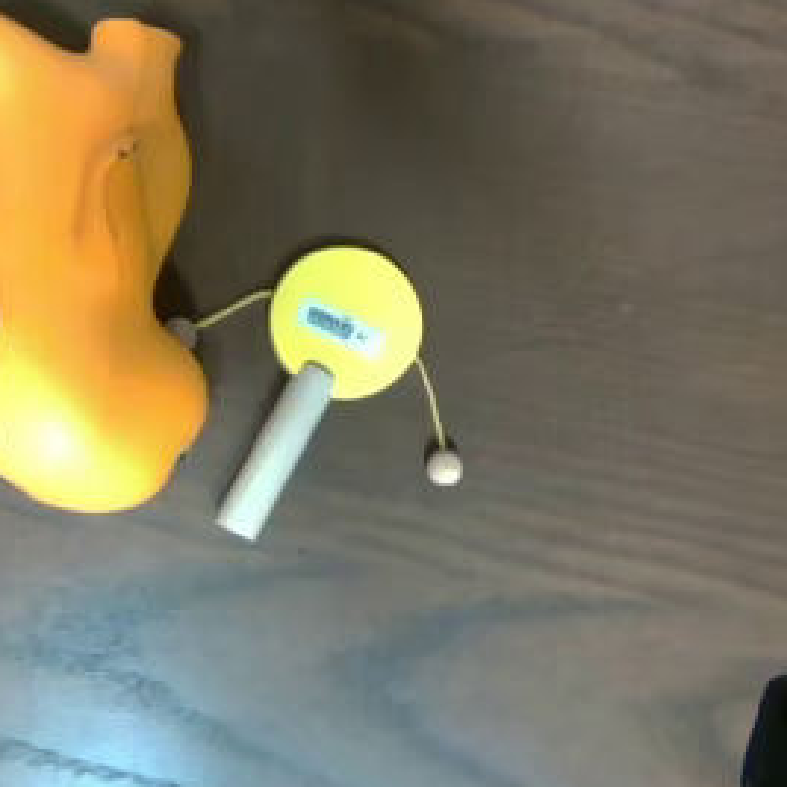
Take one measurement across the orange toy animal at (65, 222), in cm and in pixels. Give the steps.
Actual size ≈ 13.1 cm
Edges: (48, 42), (93, 511)
Size in pixels = sqrt((93 - 48)^2 + (511 - 42)^2) = 471 px
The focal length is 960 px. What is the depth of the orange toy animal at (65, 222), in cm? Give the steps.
Distance from the camera = focal length * actual size / size in pixels = 960 * 13.1 / 471 = 26.7 cm
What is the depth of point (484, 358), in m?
0.325
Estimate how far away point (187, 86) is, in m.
0.325
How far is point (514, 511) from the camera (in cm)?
32.2
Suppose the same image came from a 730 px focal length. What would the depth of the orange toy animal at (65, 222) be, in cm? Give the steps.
Distance from the camera = focal length * actual size / size in pixels = 730 * 13.1 / 471 = 20.3 cm
